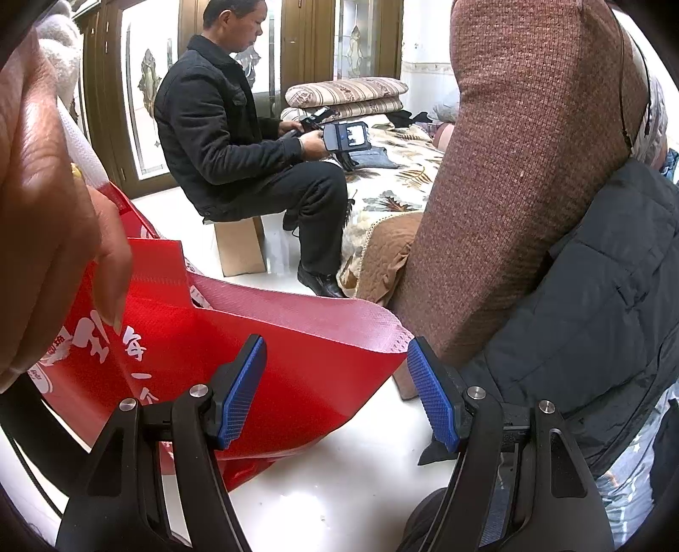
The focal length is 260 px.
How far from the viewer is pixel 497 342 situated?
22.6 centimetres

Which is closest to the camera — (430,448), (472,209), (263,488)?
(472,209)

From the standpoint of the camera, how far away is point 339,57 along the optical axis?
5.002 ft

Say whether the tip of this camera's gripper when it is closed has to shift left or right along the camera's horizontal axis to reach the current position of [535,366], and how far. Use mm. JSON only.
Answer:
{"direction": "right", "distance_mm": 175}

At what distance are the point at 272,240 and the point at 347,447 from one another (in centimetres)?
96.5

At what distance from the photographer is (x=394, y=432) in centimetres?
58.3

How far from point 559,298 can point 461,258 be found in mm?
167

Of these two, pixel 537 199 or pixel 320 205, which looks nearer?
pixel 537 199

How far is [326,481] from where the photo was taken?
0.486m

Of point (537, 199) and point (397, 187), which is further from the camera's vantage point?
point (397, 187)

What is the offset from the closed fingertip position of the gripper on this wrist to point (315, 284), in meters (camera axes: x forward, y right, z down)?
(0.794, -0.073, -0.013)

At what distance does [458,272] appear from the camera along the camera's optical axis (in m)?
0.345

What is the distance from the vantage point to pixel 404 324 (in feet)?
1.756

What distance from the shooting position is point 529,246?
24.1 centimetres

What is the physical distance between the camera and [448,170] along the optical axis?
1.053 ft

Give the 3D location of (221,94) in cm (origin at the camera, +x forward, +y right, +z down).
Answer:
(53.3, -31.2, -50.0)

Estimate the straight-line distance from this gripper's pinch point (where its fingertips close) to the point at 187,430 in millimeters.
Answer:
86

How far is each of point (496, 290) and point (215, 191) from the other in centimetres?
70.5

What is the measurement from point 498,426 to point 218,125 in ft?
2.342

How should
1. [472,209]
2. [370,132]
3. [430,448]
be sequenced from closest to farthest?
[472,209] < [430,448] < [370,132]

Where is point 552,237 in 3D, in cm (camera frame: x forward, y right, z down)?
(23.6, 26.3, -4.9)

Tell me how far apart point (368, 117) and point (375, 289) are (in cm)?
128.8

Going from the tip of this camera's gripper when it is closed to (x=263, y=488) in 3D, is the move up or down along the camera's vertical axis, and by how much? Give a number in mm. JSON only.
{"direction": "down", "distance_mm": 468}

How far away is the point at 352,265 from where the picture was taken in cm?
66.8

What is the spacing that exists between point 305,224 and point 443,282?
18.42 inches

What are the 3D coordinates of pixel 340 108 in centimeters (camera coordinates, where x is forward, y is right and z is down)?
(126.9, 2.6, -96.7)

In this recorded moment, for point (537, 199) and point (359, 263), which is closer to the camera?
point (537, 199)
